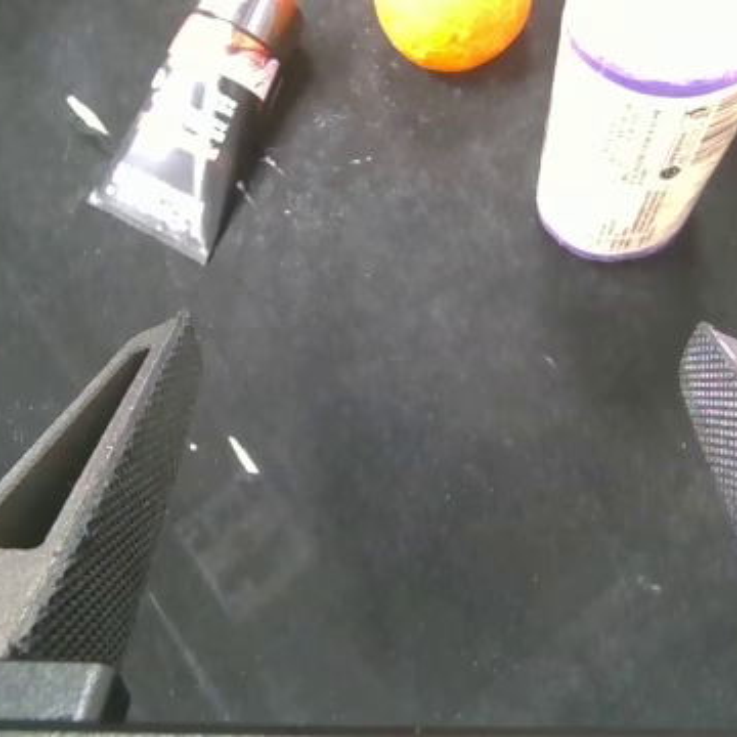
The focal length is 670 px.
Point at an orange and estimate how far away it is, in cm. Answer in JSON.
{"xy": [451, 33], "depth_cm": 28.4}
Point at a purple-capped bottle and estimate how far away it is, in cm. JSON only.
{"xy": [662, 64], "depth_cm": 17.9}
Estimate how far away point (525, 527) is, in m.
0.259
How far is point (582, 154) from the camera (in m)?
0.226
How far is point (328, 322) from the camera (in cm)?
29.6
